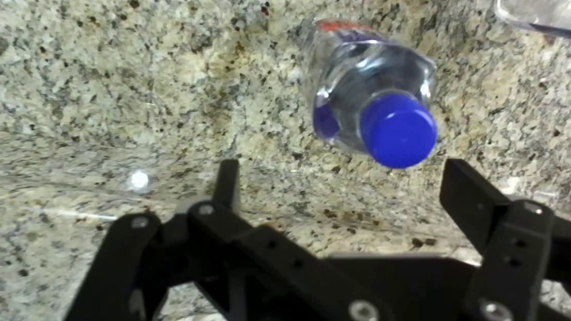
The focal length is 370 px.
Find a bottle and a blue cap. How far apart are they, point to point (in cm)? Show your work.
Bottle: pixel (367, 75), depth: about 18.5 cm
Blue cap: pixel (396, 121), depth: about 15.5 cm
Offset across the image: about 2.5 cm
Depth offset = 18.5 - 15.5 = 3.0 cm
Straight-line distance = sqrt(offset across the image^2 + depth offset^2) = sqrt(2.5^2 + 3.0^2) = 3.9 cm
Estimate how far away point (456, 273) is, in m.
0.090
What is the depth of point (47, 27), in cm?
31.2
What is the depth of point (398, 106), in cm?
15.8
